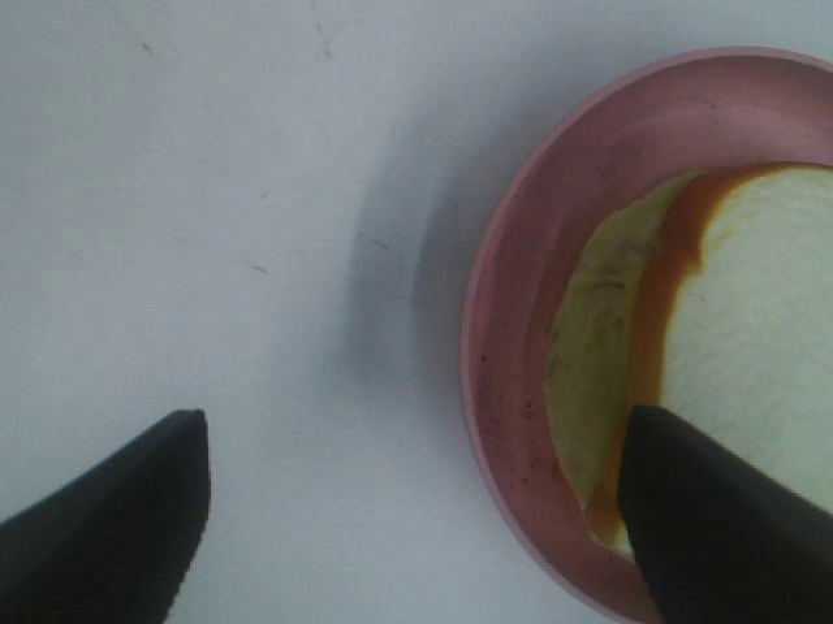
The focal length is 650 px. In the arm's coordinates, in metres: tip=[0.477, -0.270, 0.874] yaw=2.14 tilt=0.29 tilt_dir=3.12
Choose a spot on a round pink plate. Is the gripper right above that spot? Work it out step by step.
Round pink plate: pixel (521, 273)
Spot straight below the gripper: (353, 329)
Gap right in the picture ≈ 0.063 m
Gap up in the picture ≈ 0.021 m
Picture right, in the arm's axes = (cos(yaw), sin(yaw)) = (cos(2.14), sin(2.14)) = (-0.539, 0.842)
Picture up, in the arm's axes = (-sin(yaw), cos(yaw)) = (-0.842, -0.539)
Move = gap right × picture right + gap up × picture up = 0.063 × (-0.539, 0.842) + 0.021 × (-0.842, -0.539) = (-0.052, 0.042) m
New position = tip + move = (0.477, -0.270) + (-0.052, 0.042) = (0.425, -0.228) m
Distance to move = √((-0.052)² + 0.042²) = 0.067 m
Lined up (within 0.02 m)? 0.067 ≥ 0.02, so no
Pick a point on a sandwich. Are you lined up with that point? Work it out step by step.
Sandwich: pixel (729, 338)
Spot straight below the gripper: (353, 329)
Gap right in the picture ≈ 0.118 m
Gap up in the picture ≈ 0.004 m
Picture right, in the arm's axes = (cos(yaw), sin(yaw)) = (cos(2.14), sin(2.14)) = (-0.539, 0.842)
Picture up, in the arm's axes = (-sin(yaw), cos(yaw)) = (-0.842, -0.539)
Move = gap right × picture right + gap up × picture up = 0.118 × (-0.539, 0.842) + 0.004 × (-0.842, -0.539) = (-0.067, 0.097) m
New position = tip + move = (0.477, -0.270) + (-0.067, 0.097) = (0.410, -0.173) m
Distance to move = √((-0.067)² + 0.097²) = 0.118 m
Lined up (within 0.02 m)? 0.118 ≥ 0.02, so no
